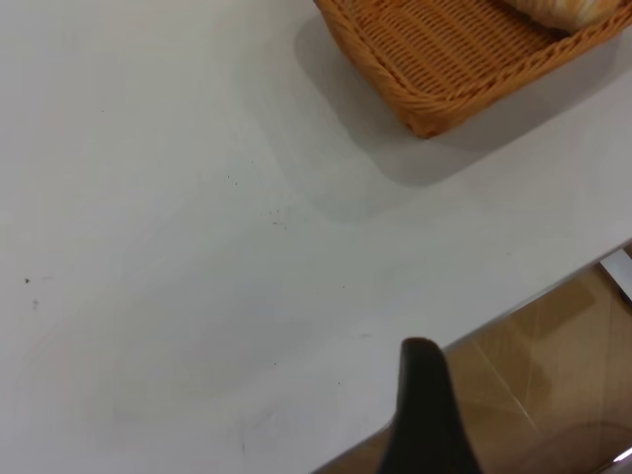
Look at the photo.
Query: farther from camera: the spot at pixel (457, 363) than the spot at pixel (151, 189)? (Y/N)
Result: Y.
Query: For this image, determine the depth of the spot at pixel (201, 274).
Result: 0.464 m.
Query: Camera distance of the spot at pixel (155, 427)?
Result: 0.420 m.
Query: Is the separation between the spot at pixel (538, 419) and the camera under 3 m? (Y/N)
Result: Y.
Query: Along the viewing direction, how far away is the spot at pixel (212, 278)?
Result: 0.462 m.
